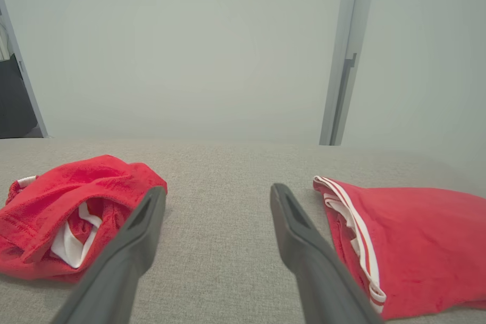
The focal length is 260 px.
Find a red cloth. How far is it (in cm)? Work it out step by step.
Location: (66, 211)
Edge pixels: (5, 273), (117, 158)
Apparent size = √((117 − 5)² + (273 − 158)²) = 161 px
Actual size ≈ 14.1 cm
Depth = focal length × actual size / apparent size = 260 × 14.1 / 161 = 22.8 cm
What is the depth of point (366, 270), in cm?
21.2
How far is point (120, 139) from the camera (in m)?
0.552
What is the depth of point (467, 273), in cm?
20.8
